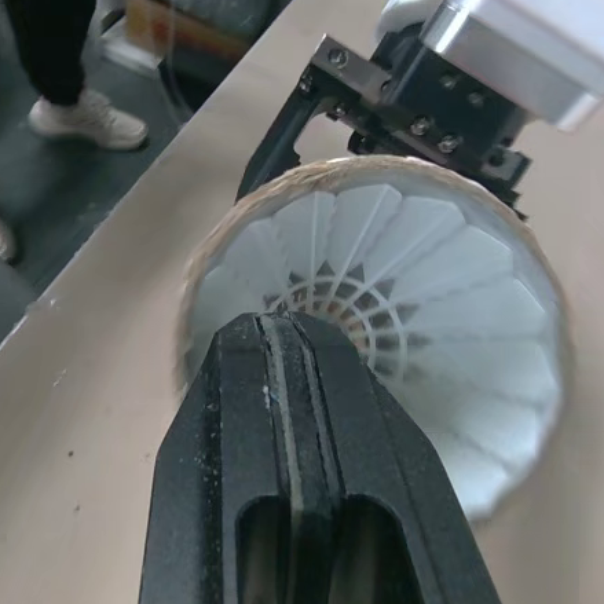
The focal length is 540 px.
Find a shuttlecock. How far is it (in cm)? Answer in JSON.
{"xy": [406, 293], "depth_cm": 11.8}
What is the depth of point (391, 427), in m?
0.066
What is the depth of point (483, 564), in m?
0.055
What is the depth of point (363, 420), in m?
0.065
